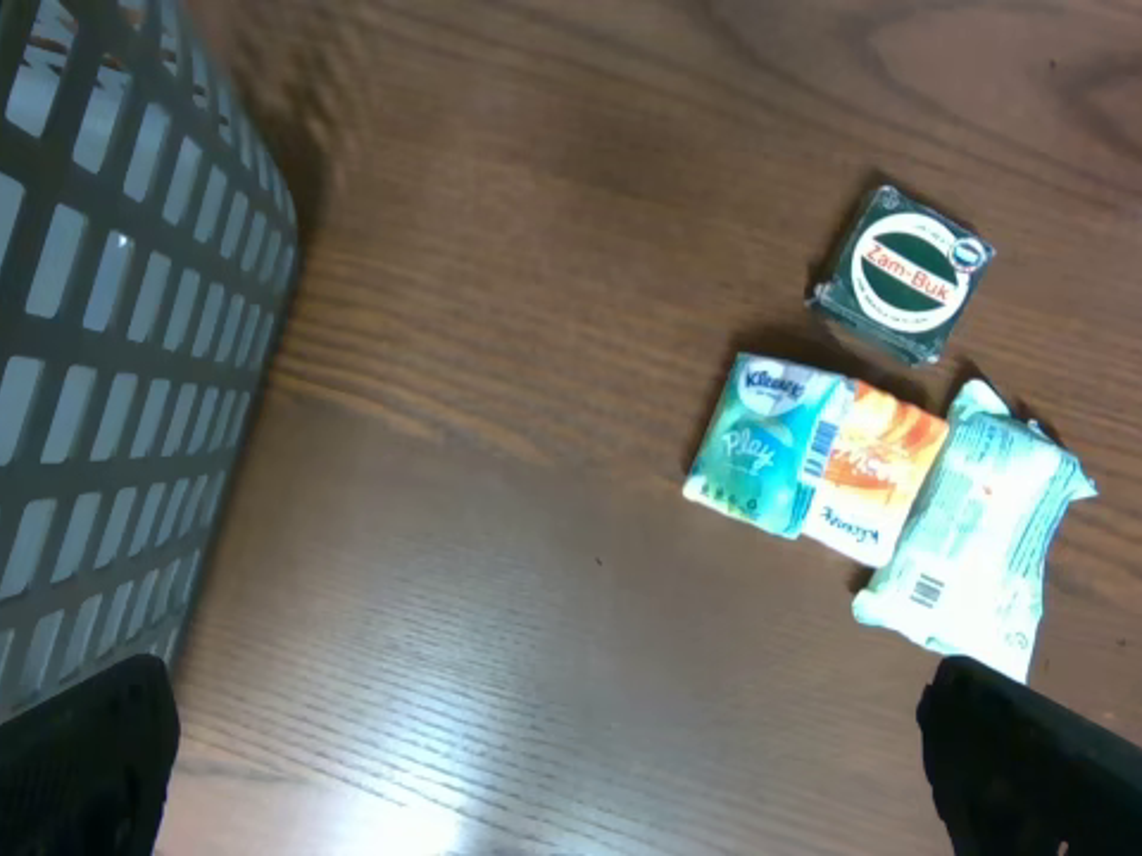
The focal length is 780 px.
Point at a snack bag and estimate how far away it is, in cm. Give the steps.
Pixel: (955, 593)
Endpoints: (936, 649), (1025, 423)
Size in pixels = sqrt((1025 - 936)^2 + (649 - 423)^2) = 243 px
Actual size: about 11.1 cm
Distance from the camera = focal length * actual size / size in pixels = 780 * 11.1 / 243 = 35.6 cm
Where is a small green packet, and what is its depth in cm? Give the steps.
Pixel: (912, 260)
Endpoints: (868, 337), (938, 215)
Size in pixels = sqrt((938 - 868)^2 + (337 - 215)^2) = 141 px
Actual size: about 6.5 cm
Distance from the camera = focal length * actual size / size in pixels = 780 * 6.5 / 141 = 36.0 cm
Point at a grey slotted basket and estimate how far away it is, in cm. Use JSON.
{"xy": [3, 500], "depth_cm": 19.0}
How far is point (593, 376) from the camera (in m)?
0.383
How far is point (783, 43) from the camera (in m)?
0.388
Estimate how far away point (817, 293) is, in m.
0.363
